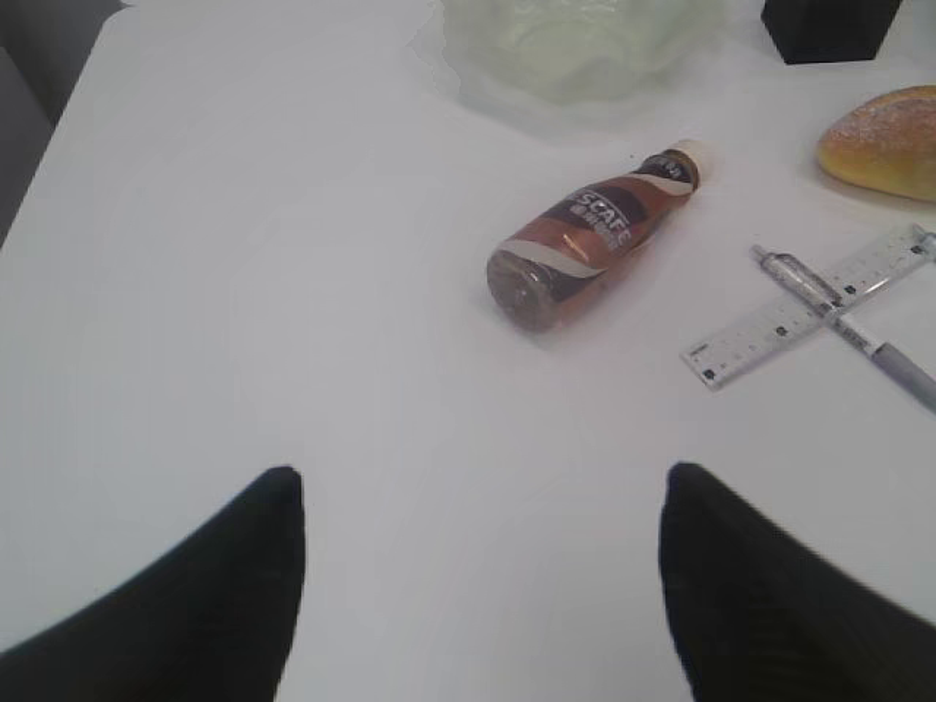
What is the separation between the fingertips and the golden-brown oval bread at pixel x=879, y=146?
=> 43.7 cm
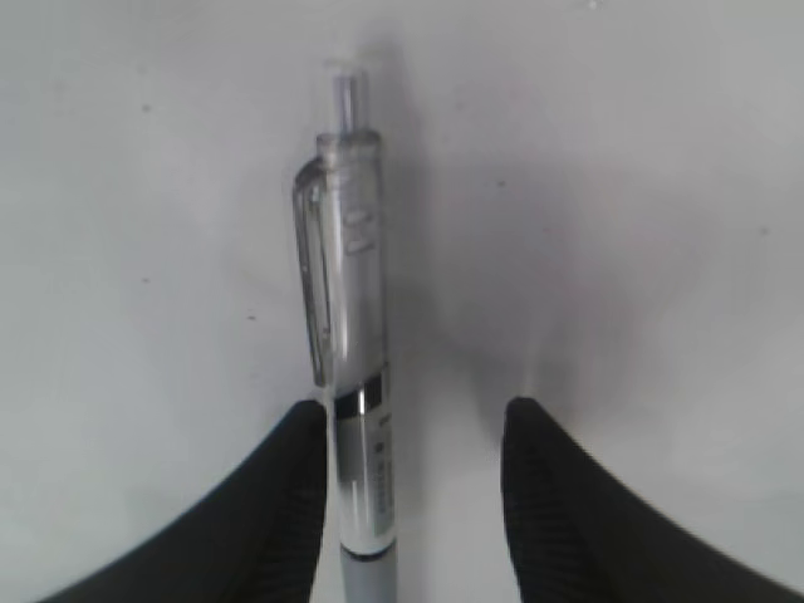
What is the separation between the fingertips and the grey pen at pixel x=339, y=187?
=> 5.2 cm
